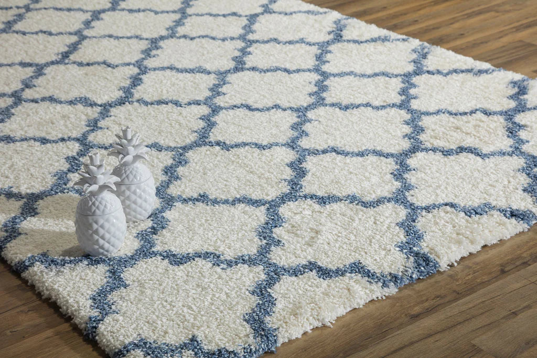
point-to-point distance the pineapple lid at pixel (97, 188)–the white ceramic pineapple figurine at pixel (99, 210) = 0.05 meters
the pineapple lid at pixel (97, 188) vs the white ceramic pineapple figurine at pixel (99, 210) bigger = The white ceramic pineapple figurine
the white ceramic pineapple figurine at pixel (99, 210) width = 0.09 meters
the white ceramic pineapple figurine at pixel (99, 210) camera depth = 1.90 meters
